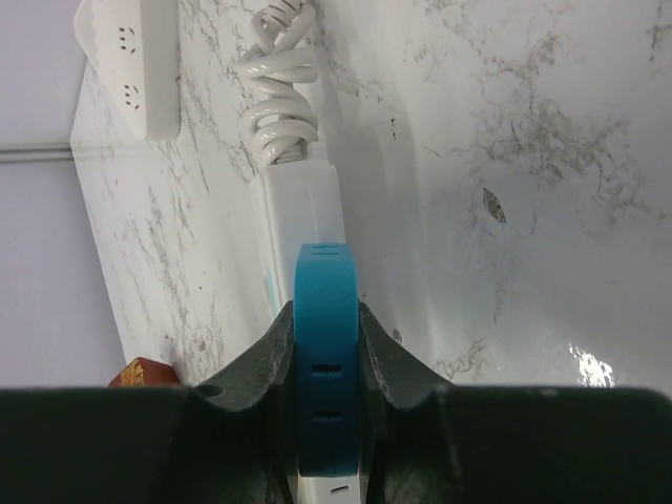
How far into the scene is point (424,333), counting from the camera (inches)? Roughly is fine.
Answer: 7in
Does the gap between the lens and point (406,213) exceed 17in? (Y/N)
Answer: N
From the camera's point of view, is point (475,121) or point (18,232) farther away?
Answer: point (18,232)
